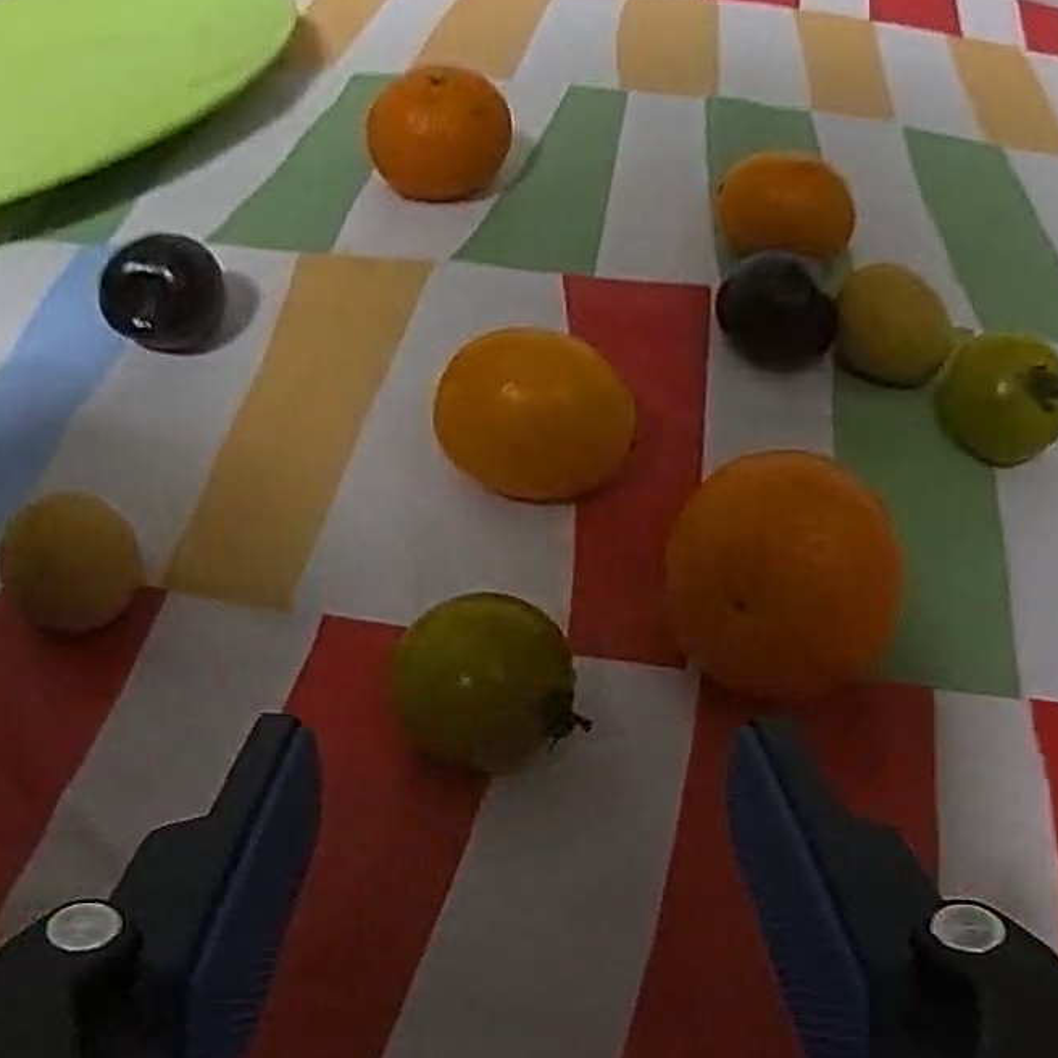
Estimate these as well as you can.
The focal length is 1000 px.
Query: which direction does the green fruit near (486,681) need to be dragged to reach the dark plum, right or left?
Result: Left.
Query: Is the green fruit near (486,681) positioned on the right or on the left of the green plate near (31,95), as seen in the image?
Result: Right.
Query: If a person carried the dark plum to the green fruit near (486,681), would they be moving it farther from the camera or closer to the camera?
Result: Closer.
